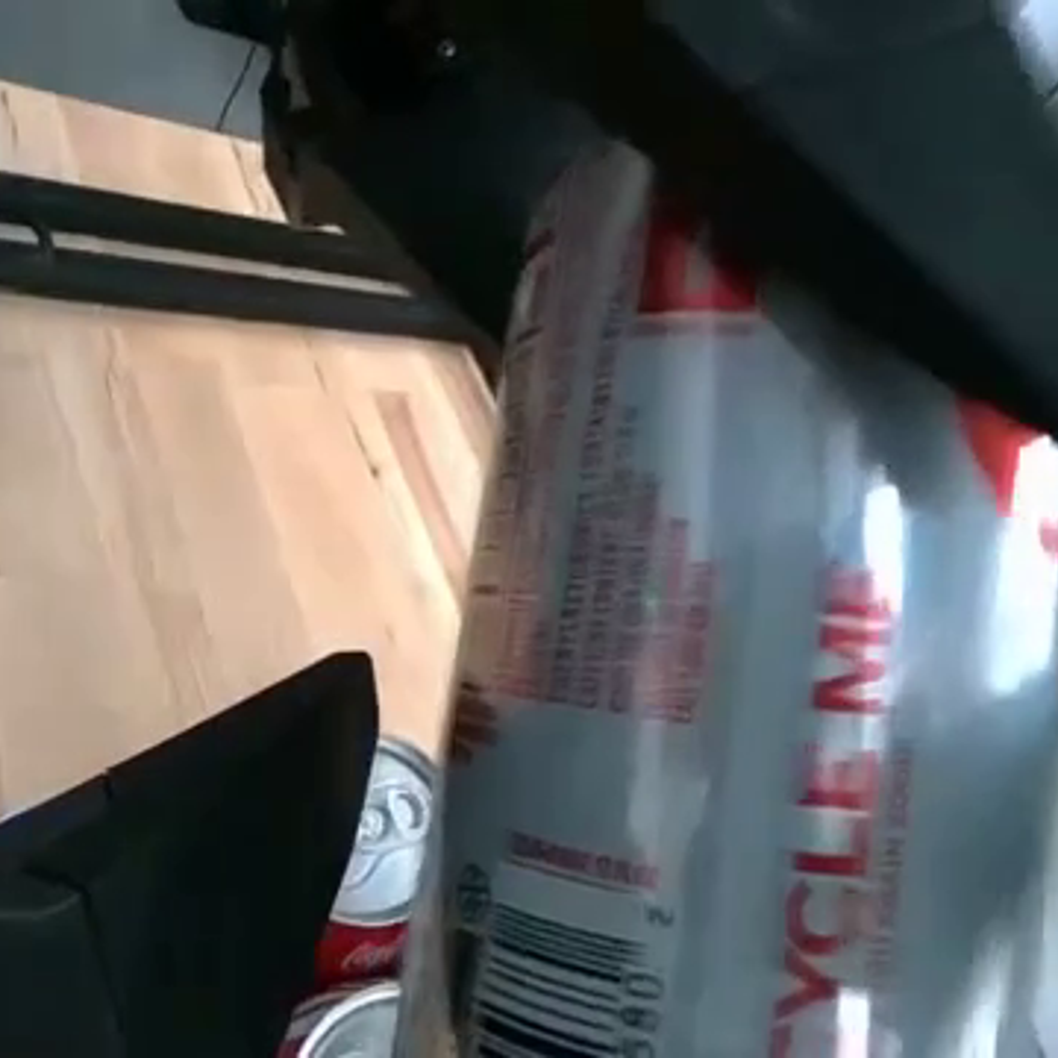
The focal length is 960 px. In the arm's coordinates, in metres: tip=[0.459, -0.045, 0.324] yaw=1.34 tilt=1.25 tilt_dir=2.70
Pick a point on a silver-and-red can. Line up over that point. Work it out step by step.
Silver-and-red can: pixel (365, 1003)
Where the gripper would land: (756, 692)
Error right in the picture ≈ 0.008 m (measured parallel to the ground, though from here the point appears left of the landing spot)
Error up in the picture ≈ 0.019 m (measured parallel to the ground, though from here the point appears below the landing spot)
Picture right, in the arm's axes = (cos(yaw), sin(yaw)) = (cos(1.34), sin(1.34)) = (0.229, 0.973)
Picture up, in the arm's axes = (-sin(yaw), cos(yaw)) = (-0.973, 0.229)
Move = error right × picture right + error up × picture up = 0.008 × (0.229, 0.973) + 0.019 × (-0.973, 0.229) = (-0.017, 0.012) m
New position = tip + move = (0.459, -0.045) + (-0.017, 0.012) = (0.442, -0.033) m
Length of the move = √((-0.017)² + 0.012²) = 0.021 m
Already lined up (within 0.02 m)? 0.021 ≥ 0.02, so no
